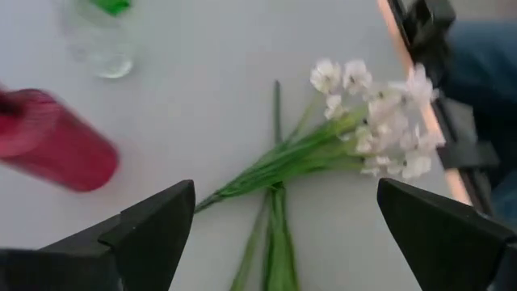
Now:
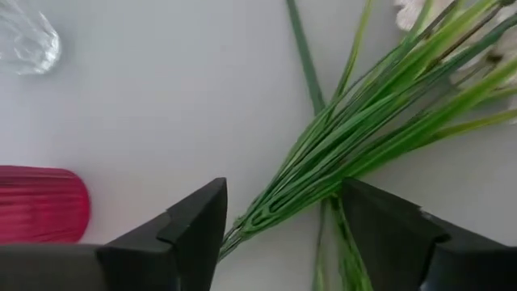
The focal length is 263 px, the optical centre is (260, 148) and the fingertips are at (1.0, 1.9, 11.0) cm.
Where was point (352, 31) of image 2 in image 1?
[303, 111]
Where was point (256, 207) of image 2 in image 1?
[231, 184]
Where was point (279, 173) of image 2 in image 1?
[245, 170]
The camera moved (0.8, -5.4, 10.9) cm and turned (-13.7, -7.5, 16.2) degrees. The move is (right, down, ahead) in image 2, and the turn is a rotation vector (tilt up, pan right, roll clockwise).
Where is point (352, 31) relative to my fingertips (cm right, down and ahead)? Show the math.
Match in image 1: (303, 111)
Lens distortion: small
Without the rotation = (303, 111) rotated by (13.7, 7.5, -16.2) degrees = (321, 25)
Disparity in x = 321 - 352 = -31 px
Pixels from centre = 321 - 260 = 61 px
Depth = (focal length · move right - pixels from centre · move ahead) / disparity = (263 · 0.8 - 61 · 10.9) / (-31) = (210.4 - 664.9) / (-31) = -454.5 / (-31) = 14.7 cm
Right of the camera = (x - centre x) · depth / focal length = (352 - 260) · 14.7 / 263 = 5.1 cm
Down from the camera = (y - centre y) · depth / focal length = (31 - 148) · 14.7 / 263 = -6.5 cm
From the fingertips = (right, down, depth) - fingertips = (5.1, -6.5, 14.7) - (1.0, 1.9, 11.0) = (4.1, -8.4, 3.7) cm
Would the fingertips close on that exact spot? no
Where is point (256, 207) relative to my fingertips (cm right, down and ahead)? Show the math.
Match in image 1: (231, 184)
Lens distortion: small
Without the rotation = (231, 184) rotated by (13.7, 7.5, -16.2) degrees = (268, 123)
Disparity in y = 123 - 207 = -84 px
Pixels from centre = 123 - 148 = -25 px
Depth = (focal length · move down - pixels from centre · move ahead) / disparity = (263 · (-5.4) - (-25) · 10.9) / (-84) = (-1420.2 - (-272.5)) / (-84) = -1147.7 / (-84) = 13.7 cm
Right of the camera = (x - centre x) · depth / focal length = (256 - 260) · 13.7 / 263 = -0.2 cm
Down from the camera = (y - centre y) · depth / focal length = (207 - 148) · 13.7 / 263 = 3.1 cm
From the fingertips = (right, down, depth) - fingertips = (-0.2, 3.1, 13.7) - (1.0, 1.9, 11.0) = (-1.2, 1.2, 2.7) cm
Would the fingertips close on that exact spot? no
